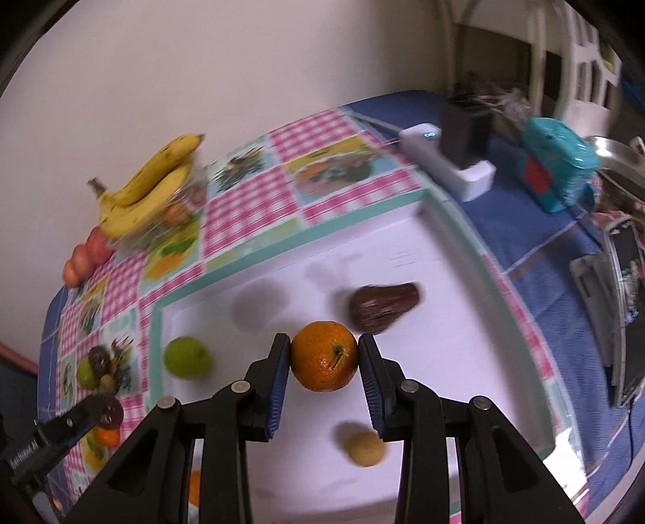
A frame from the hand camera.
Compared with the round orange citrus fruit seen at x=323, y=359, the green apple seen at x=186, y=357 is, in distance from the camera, farther.
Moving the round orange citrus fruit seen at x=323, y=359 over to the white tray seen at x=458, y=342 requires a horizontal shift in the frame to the right.
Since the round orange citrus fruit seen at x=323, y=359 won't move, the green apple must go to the right in the image to meet it.
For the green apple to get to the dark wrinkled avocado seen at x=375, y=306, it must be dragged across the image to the right.
